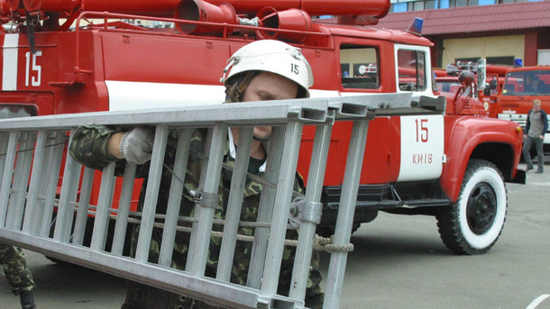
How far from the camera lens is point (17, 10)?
640 centimetres

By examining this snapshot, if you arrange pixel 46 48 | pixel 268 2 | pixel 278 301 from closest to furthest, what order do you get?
pixel 278 301, pixel 46 48, pixel 268 2

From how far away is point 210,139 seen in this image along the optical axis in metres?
2.41

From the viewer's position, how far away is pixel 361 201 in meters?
7.53

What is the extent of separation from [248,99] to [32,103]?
4.14 m

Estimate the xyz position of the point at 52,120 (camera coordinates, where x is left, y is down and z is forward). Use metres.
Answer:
(0.77, -0.12, 2.78)

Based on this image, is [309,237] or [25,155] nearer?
[309,237]

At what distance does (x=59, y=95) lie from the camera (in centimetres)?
618

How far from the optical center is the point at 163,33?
6.28 metres

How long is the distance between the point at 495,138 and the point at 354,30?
2.26m

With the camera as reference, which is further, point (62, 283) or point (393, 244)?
point (393, 244)

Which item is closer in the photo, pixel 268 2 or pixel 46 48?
pixel 46 48

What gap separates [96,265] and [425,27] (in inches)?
1495

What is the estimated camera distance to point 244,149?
7.16 ft

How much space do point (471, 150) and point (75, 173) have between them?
6309mm

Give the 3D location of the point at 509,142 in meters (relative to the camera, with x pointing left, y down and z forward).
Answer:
(-2.68, -0.13, 9.17)

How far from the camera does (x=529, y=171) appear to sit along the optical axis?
63.7 ft

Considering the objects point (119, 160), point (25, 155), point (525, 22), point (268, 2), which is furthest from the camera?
point (525, 22)

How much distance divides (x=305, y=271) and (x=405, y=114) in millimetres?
524

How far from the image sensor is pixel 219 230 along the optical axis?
8.09 ft

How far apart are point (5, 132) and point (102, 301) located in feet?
11.0

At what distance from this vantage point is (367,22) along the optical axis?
27.7 ft

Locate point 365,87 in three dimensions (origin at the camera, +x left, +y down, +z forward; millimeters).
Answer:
(-877, -646, 7777)
